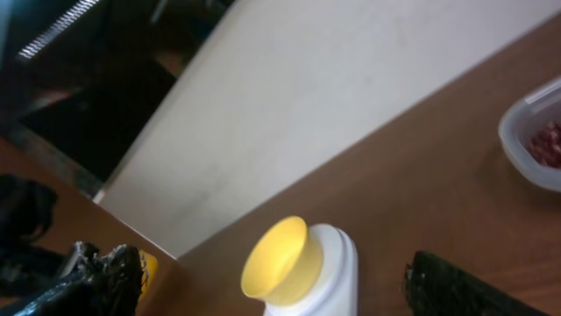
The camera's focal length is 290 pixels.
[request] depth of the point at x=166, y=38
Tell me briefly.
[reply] It's about 0.660 meters away.
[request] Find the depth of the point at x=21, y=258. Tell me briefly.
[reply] 0.328 meters, roughly.
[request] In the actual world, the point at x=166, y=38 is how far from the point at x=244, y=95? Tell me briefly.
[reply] Just about 0.230 meters.
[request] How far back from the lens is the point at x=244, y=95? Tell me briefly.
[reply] Estimated at 0.646 meters.
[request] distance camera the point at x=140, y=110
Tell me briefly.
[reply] Its depth is about 0.816 meters.
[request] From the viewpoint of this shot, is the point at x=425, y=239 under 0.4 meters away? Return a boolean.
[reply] True
